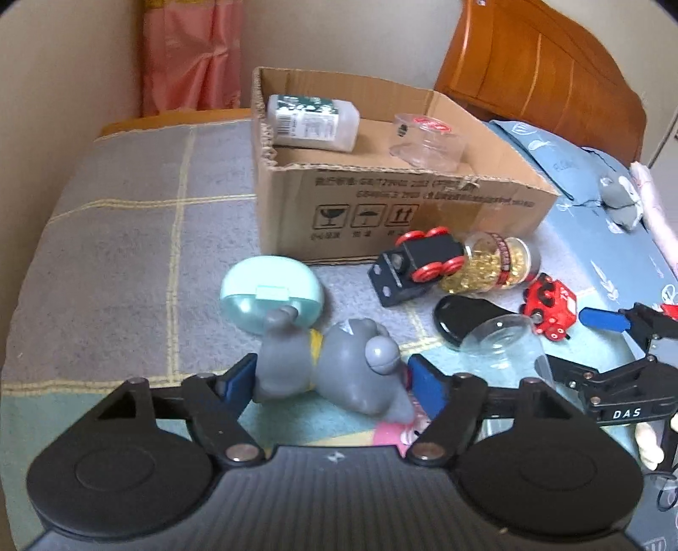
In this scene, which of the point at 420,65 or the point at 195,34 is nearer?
the point at 195,34

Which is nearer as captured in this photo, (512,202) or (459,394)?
(459,394)

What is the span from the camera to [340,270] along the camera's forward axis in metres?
0.218

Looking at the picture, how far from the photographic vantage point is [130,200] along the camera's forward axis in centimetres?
21.4

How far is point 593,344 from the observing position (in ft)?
0.761

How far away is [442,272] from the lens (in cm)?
18.7

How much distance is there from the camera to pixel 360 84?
1.115 ft

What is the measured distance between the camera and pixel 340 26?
761mm

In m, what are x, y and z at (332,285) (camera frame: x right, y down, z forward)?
(-0.002, 0.000, 0.209)

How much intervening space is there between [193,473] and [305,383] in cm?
8.4

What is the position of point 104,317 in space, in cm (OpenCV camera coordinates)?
(-14.1, 2.0, 15.4)

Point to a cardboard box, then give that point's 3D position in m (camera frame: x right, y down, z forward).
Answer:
[382, 212], at (0.028, -0.045, 0.191)

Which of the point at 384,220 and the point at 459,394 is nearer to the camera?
the point at 459,394

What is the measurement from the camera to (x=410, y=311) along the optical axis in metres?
0.211

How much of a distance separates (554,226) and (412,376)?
0.685m

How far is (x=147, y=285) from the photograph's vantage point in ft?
0.576

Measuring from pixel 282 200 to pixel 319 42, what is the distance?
0.966m

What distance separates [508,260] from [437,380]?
144 millimetres
